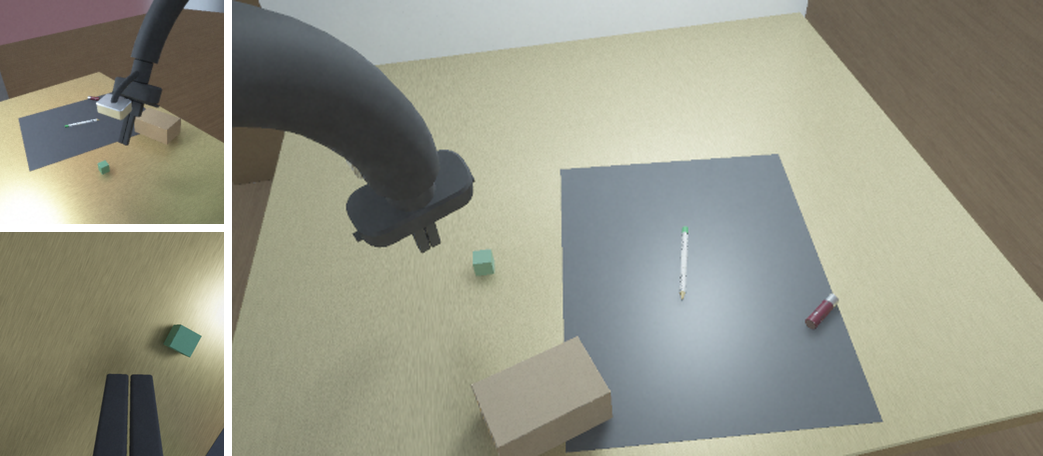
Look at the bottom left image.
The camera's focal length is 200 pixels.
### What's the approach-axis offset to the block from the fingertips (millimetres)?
78

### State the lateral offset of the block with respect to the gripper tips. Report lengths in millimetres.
right by 48

